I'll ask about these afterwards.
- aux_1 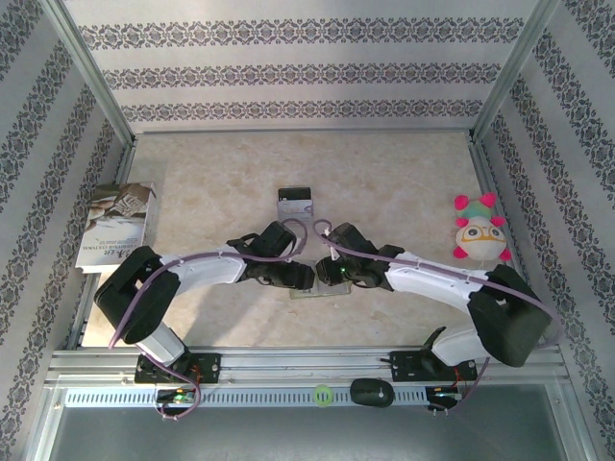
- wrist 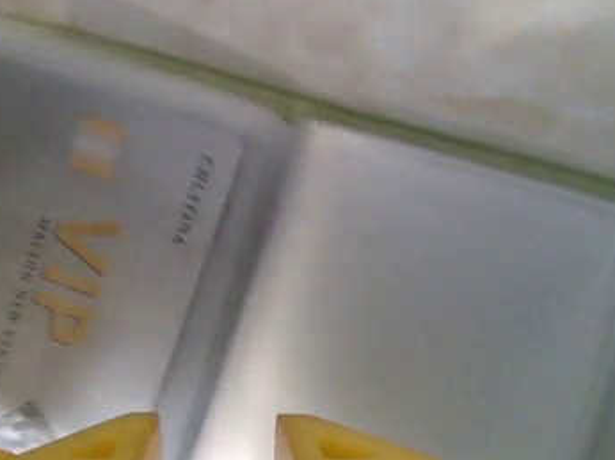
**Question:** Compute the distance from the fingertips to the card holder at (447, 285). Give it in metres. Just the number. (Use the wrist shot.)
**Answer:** 0.057

